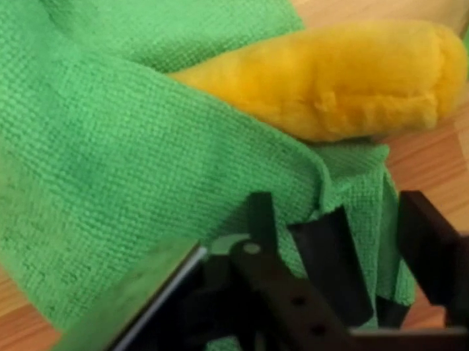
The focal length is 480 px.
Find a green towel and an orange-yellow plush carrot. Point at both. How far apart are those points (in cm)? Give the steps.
Green towel: at (102, 130), depth ~ 15.9 cm
Orange-yellow plush carrot: at (360, 80), depth ~ 14.9 cm
Gap in the image plane ~ 8.4 cm
Depth gap = 15.9 - 14.9 = 1.0 cm
Straight-line distance = sqrt(gap in the image plane**2 + depth gap**2) = sqrt(8.4**2 + 1.0**2) = 8.5 cm
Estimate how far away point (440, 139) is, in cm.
18.8
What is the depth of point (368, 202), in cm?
17.8
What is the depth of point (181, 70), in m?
0.167
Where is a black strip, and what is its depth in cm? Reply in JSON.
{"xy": [333, 266], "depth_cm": 17.8}
